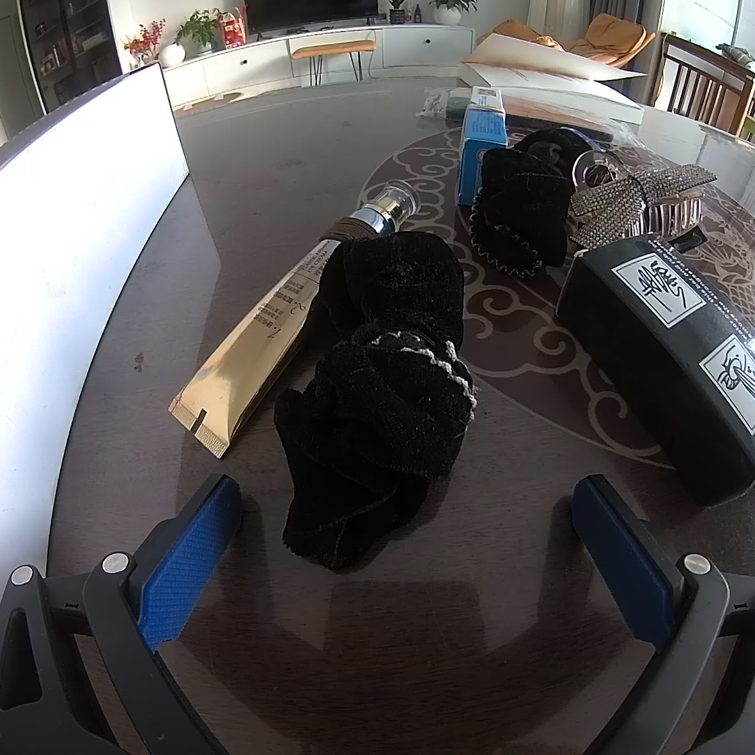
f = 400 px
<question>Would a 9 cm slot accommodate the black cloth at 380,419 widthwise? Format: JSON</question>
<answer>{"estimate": true}</answer>
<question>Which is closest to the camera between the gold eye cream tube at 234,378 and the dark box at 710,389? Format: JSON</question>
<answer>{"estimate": "dark box"}</answer>
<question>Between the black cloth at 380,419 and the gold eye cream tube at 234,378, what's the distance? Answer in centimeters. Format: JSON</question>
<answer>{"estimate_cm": 7.0}</answer>
